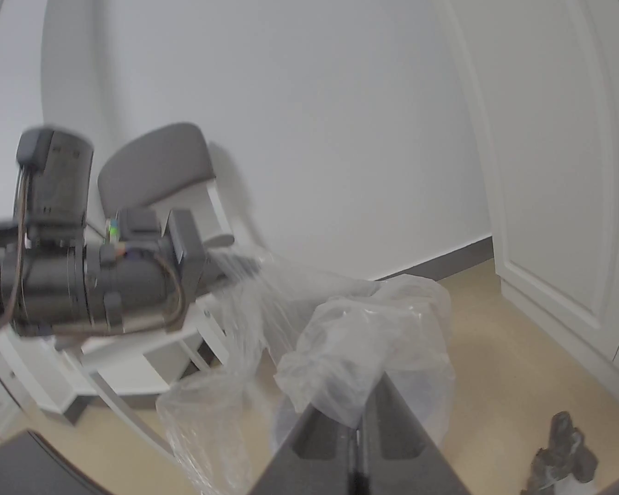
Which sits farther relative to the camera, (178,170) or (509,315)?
(178,170)

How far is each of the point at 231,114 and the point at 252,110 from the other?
68mm

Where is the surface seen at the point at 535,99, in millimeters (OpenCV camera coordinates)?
(344, -238, 228)

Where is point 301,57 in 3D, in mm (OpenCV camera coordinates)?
(-44, -562, 595)

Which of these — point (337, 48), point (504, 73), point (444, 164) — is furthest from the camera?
point (444, 164)

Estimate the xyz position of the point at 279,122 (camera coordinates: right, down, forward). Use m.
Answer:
(-0.098, -0.370, 0.668)

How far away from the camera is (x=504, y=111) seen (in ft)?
1.012

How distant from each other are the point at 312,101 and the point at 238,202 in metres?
0.385

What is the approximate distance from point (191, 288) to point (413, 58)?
82.3 centimetres

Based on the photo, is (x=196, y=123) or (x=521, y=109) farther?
(x=196, y=123)

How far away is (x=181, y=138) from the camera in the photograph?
2.007 ft

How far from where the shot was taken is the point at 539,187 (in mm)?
293

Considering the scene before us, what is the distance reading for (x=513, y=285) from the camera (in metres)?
0.474

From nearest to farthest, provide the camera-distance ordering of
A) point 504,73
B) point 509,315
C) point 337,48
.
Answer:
point 504,73 → point 509,315 → point 337,48

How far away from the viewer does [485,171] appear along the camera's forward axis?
44.4 centimetres

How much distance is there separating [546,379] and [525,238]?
1.023 ft

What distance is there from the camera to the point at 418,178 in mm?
686

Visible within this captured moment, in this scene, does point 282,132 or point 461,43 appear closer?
point 461,43

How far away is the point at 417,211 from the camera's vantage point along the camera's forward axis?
0.723 metres

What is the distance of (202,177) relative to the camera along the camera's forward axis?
0.640m

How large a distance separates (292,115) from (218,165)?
0.274 meters

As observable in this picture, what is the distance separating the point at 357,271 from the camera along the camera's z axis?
808 mm

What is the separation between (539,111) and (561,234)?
218 mm
